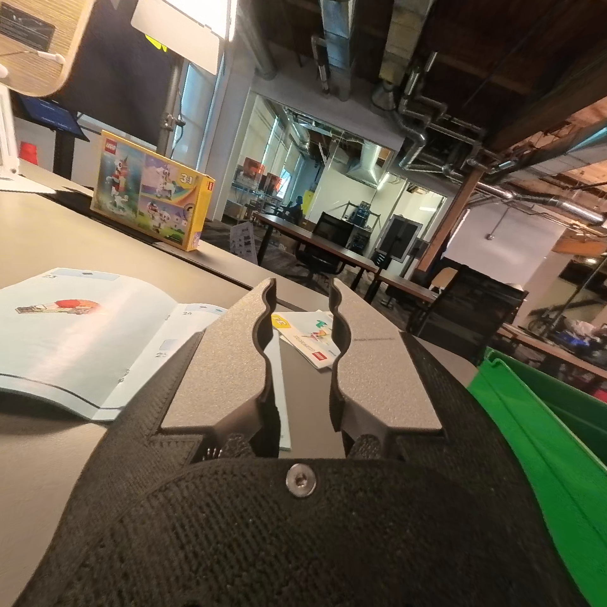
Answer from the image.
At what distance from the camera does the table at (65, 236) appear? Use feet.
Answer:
About 1.1 feet
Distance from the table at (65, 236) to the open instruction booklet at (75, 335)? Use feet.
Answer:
About 0.8 feet
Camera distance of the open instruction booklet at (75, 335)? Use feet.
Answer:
About 0.6 feet
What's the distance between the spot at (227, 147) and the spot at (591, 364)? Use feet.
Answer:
About 19.3 feet
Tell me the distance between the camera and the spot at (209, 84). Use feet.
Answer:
About 13.8 feet
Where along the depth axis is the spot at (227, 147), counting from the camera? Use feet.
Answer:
About 15.6 feet
